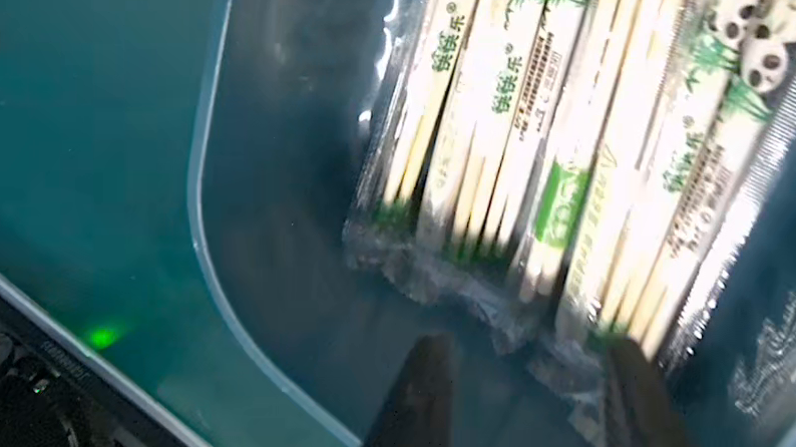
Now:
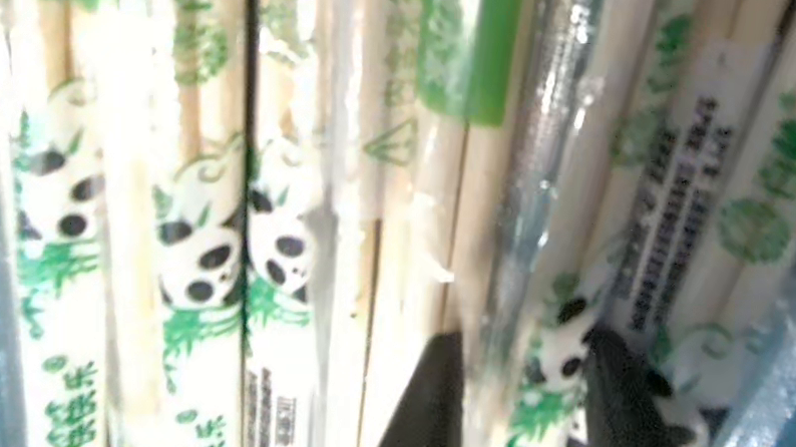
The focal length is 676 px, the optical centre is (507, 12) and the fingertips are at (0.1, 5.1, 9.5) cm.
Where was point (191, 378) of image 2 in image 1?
[516, 22]
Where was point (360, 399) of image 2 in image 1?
[602, 51]
